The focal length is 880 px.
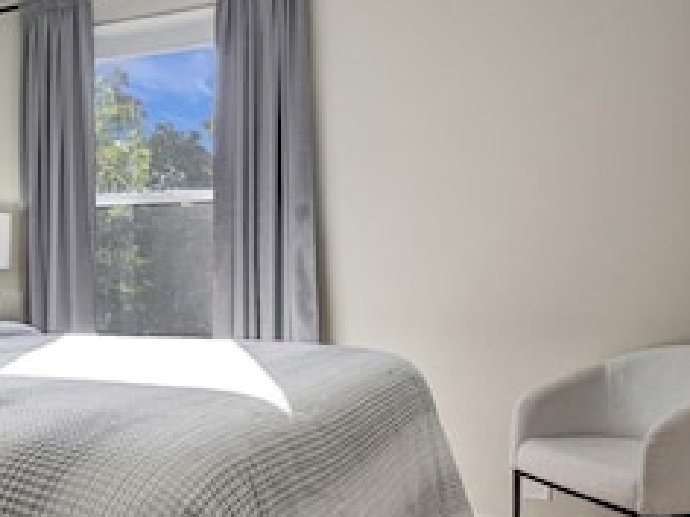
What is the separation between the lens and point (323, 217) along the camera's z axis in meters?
3.77

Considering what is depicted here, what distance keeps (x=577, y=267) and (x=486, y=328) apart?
1.27ft

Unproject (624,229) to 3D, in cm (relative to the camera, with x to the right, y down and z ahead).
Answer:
(94, -10, 344)

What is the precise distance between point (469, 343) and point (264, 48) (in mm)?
1461

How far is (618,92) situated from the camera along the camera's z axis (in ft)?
11.3

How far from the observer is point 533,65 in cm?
353

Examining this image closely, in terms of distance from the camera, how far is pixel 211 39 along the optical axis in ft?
13.3

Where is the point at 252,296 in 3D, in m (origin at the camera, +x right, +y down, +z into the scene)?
(-0.41, 0.16, 3.76)

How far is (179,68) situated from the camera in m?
4.14

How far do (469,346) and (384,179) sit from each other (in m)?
0.73

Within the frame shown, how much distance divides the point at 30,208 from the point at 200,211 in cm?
85

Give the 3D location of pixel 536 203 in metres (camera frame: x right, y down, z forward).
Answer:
(0.67, -0.21, 3.53)

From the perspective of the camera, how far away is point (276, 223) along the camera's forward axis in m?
3.72

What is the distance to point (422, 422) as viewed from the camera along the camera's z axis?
220 cm

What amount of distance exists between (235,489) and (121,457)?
0.17 meters

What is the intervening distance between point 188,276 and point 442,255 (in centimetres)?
120

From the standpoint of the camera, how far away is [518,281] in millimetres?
3546

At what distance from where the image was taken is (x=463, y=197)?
3605 millimetres
